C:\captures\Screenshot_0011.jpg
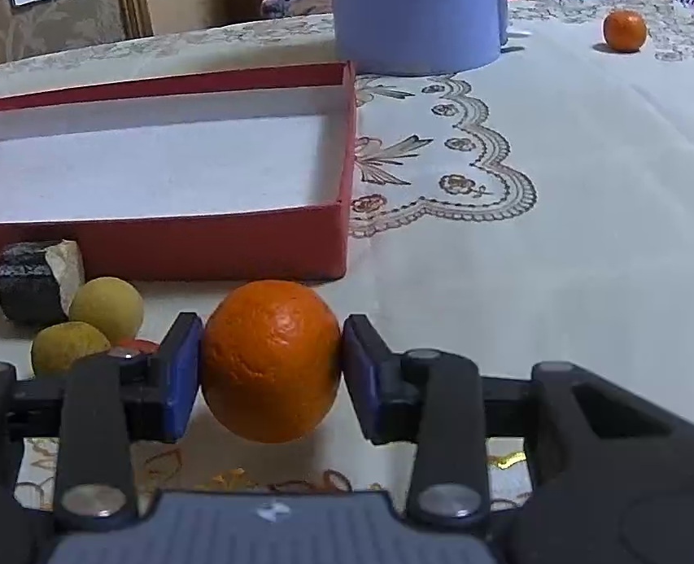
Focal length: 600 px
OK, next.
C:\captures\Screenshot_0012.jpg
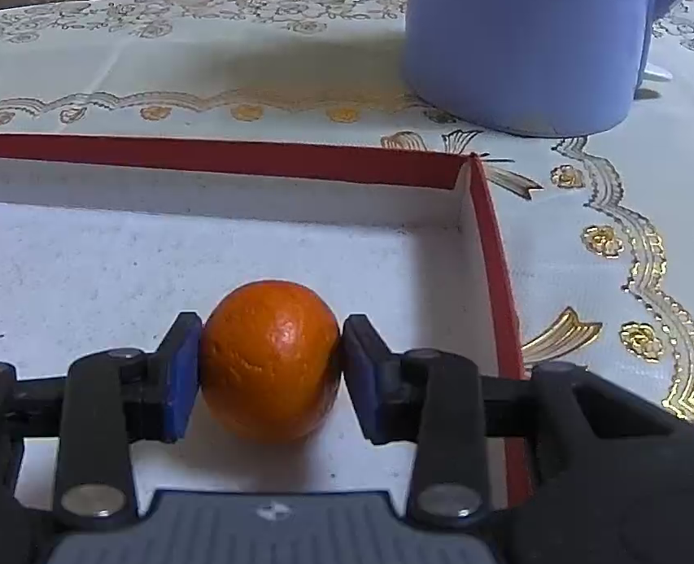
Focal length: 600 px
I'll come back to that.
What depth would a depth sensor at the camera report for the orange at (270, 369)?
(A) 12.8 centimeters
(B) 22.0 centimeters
A
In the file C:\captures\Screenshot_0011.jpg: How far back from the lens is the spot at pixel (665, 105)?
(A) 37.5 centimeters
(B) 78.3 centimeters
A
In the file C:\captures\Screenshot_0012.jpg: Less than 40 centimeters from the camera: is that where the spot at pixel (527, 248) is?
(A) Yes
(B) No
A
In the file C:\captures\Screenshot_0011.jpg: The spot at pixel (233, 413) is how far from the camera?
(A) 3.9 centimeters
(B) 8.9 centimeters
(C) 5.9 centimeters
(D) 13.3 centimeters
D
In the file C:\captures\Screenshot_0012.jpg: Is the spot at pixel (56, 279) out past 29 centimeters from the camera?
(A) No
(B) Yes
A
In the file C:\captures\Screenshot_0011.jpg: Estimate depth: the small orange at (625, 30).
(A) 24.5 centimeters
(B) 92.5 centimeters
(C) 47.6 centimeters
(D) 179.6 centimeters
C
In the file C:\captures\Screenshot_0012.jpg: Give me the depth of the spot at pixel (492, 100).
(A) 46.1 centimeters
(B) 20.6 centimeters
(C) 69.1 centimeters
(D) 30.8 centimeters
D
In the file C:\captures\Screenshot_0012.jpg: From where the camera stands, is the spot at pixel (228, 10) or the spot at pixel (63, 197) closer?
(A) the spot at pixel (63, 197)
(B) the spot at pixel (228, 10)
A
